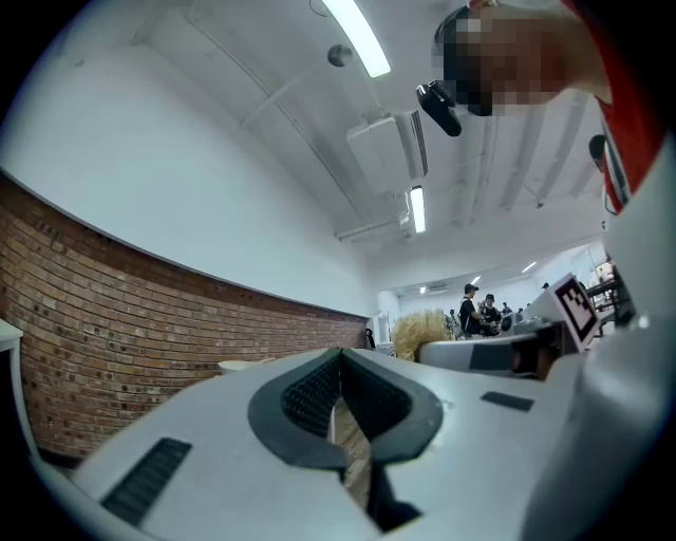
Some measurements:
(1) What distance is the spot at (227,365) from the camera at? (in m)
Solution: approx. 0.926 metres
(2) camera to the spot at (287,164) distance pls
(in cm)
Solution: approx. 190.7 centimetres
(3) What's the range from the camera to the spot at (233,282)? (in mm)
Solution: approx. 1108 millimetres
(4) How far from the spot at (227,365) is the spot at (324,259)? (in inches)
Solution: approx. 71.8 inches
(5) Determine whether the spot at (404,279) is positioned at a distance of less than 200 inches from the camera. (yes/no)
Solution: yes
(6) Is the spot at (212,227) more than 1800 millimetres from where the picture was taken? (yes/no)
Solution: no
